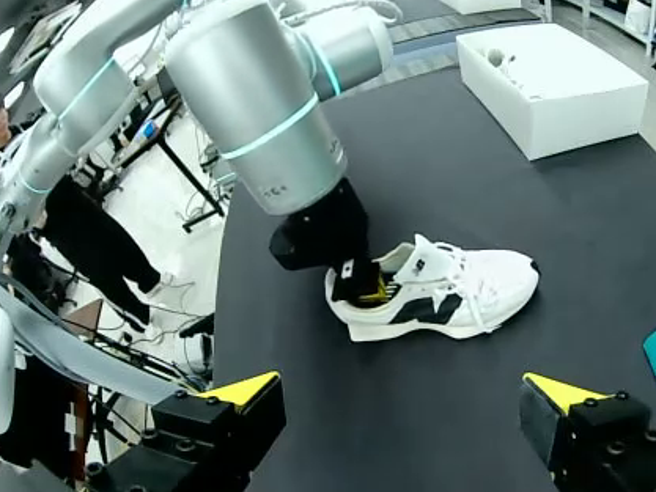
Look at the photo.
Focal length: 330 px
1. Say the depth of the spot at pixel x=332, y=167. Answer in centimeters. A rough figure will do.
29 centimeters.
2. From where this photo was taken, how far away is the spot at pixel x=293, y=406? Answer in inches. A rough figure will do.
18 inches.
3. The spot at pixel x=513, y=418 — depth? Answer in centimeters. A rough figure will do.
32 centimeters.
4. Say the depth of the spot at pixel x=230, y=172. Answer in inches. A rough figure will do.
82 inches.
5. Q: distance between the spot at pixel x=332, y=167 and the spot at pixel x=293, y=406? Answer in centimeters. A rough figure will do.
36 centimeters.
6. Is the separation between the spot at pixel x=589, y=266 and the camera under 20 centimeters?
Nope.
